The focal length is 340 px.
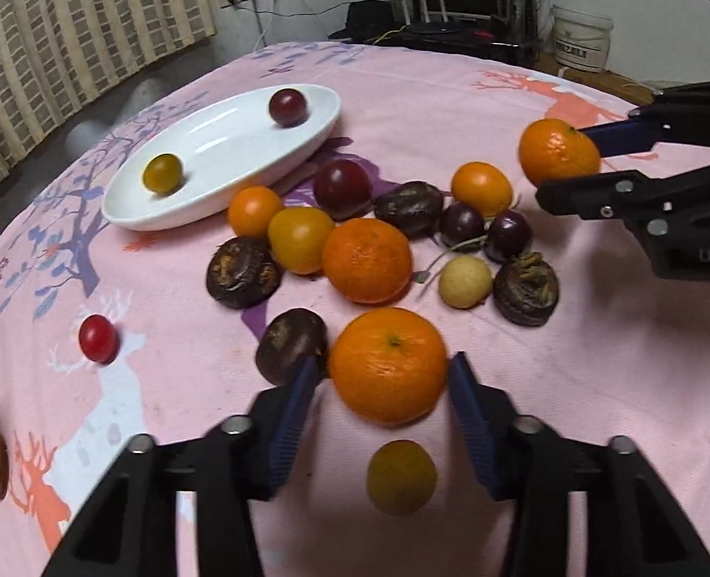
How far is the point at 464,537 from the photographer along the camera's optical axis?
0.305ft

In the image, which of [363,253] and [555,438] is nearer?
[555,438]

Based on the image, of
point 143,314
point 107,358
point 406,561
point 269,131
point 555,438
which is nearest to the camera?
point 555,438

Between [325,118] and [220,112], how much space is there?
0.551ft

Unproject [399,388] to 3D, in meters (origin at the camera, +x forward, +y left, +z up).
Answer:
(0.108, -0.015, -0.034)

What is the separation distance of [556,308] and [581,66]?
4.377 ft

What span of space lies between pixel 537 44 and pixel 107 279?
60.25 inches

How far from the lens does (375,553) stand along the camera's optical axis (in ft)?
0.315

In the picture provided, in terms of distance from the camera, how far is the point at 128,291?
0.685ft

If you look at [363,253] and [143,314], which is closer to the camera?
[363,253]

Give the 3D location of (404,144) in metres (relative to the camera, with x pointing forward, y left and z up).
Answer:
(0.260, -0.040, 0.120)

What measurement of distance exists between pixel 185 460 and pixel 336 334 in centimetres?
10.1

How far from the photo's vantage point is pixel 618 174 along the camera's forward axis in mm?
91

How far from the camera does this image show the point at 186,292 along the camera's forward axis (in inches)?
7.78

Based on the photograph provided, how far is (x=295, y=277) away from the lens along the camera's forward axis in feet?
0.624

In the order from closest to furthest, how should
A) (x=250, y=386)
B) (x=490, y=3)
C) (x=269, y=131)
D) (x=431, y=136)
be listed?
(x=250, y=386) < (x=431, y=136) < (x=269, y=131) < (x=490, y=3)

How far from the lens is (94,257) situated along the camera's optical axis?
0.245 meters

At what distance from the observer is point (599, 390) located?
4.43 inches

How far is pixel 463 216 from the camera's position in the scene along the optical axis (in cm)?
16.6

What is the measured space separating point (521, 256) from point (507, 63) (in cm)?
108.8

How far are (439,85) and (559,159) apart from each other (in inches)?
10.99

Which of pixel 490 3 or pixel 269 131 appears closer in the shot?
pixel 269 131

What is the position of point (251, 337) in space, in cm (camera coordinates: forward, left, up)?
(17.0, 5.5, -2.6)
